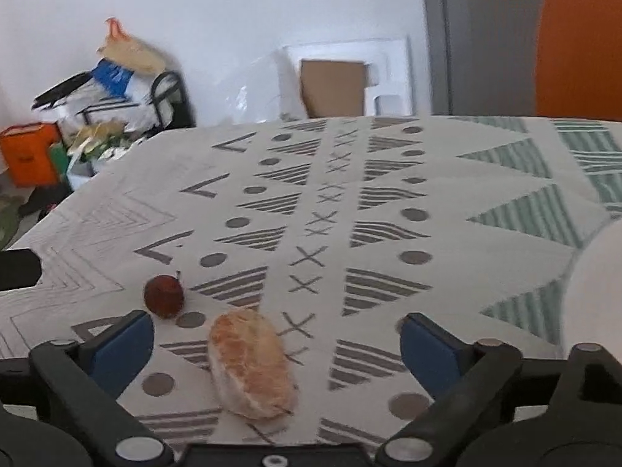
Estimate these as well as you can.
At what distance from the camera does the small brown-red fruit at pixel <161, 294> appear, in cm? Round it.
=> 26 cm
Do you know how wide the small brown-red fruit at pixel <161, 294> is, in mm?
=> 24 mm
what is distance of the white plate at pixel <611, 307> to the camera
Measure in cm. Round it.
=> 17 cm
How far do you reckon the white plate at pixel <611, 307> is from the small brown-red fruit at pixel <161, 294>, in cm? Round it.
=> 24 cm
